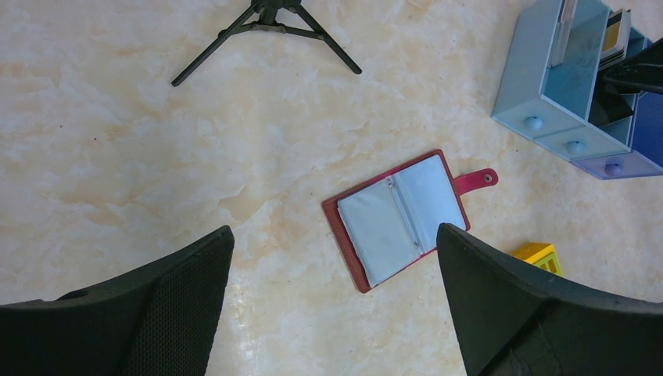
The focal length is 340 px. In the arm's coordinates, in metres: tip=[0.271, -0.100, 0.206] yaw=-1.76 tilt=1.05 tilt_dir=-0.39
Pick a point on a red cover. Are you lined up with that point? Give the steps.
Red cover: at (479, 179)
Where the gripper would land if it went straight down: (271, 234)
Offset right in the picture ≈ 0.238 m
Offset up in the picture ≈ 0.066 m
Picture right, in the arm's axes = (cos(yaw), sin(yaw)) = (cos(-1.76), sin(-1.76)) = (-0.188, -0.982)
Picture up, in the arm's axes = (-sin(yaw), cos(yaw)) = (0.982, -0.188)
Move = offset right × picture right + offset up × picture up = 0.238 × (-0.188, -0.982) + 0.066 × (0.982, -0.188) = (0.020, -0.246) m
New position = tip + move = (0.271, -0.100) + (0.020, -0.246) = (0.291, -0.346) m
Length of the move = √(0.020² + (-0.246)²) = 0.247 m
Lined up (within 0.02 m)? 0.247 ≥ 0.02, so no
